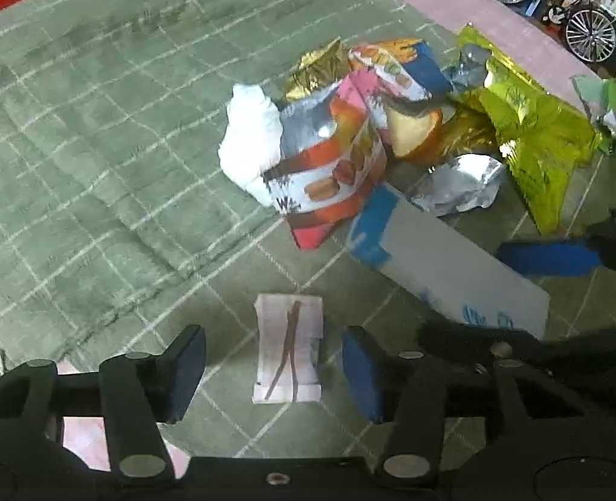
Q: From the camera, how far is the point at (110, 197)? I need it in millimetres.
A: about 196 mm
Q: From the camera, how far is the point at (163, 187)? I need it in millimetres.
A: about 205 mm
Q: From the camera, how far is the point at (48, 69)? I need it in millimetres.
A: about 214 mm
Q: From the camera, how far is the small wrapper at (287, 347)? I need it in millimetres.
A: about 183 mm
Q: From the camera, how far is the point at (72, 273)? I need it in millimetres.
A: about 175 mm
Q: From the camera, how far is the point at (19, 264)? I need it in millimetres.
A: about 170 mm
